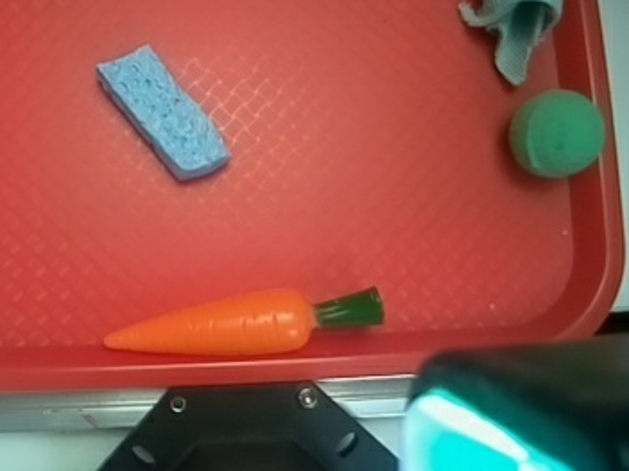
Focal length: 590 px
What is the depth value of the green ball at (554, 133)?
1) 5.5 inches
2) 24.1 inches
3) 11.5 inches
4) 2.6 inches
3
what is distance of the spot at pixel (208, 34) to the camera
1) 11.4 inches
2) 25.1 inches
1
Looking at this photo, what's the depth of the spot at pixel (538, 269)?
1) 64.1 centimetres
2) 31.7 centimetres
2
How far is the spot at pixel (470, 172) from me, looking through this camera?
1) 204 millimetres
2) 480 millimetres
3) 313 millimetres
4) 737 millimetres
3
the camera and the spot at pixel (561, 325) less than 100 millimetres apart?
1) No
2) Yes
1
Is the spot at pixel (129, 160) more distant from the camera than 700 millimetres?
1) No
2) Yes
1
